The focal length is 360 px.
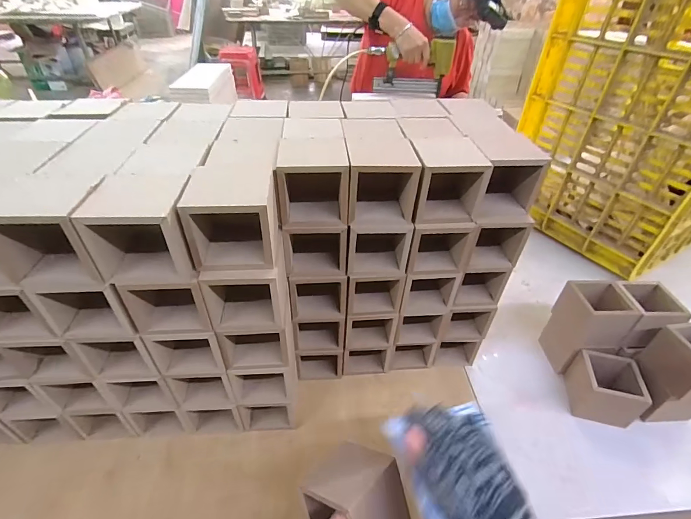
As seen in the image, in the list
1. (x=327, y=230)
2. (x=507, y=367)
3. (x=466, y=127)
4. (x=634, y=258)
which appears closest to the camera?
(x=327, y=230)

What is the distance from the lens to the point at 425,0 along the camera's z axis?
3.854 ft

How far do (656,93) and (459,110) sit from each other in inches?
13.17

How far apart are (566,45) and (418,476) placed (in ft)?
2.24

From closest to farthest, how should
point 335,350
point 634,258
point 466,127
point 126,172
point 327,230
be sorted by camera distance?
point 126,172, point 327,230, point 466,127, point 335,350, point 634,258

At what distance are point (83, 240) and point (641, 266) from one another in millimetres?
769

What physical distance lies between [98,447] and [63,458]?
0.120 ft

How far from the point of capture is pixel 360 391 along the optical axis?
1.555 feet

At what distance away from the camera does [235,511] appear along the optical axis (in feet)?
1.22

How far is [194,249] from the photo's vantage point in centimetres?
27.4

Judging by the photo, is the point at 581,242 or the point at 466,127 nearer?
the point at 466,127

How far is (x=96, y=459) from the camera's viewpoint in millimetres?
403

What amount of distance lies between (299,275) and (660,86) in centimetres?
58.2

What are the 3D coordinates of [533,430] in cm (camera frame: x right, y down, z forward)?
(23.3, 21.1, 44.6)

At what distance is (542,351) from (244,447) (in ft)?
1.38

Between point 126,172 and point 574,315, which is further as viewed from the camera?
point 574,315

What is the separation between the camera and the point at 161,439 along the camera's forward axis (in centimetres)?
42.1

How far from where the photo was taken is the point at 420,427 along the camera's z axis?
275 mm

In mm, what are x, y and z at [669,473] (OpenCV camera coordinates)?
(370, 244, 413)

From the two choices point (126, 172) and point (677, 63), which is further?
point (677, 63)

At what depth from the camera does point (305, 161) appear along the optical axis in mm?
310

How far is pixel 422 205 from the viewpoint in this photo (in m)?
0.34

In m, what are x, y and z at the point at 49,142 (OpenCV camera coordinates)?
(-0.265, -0.105, 0.324)
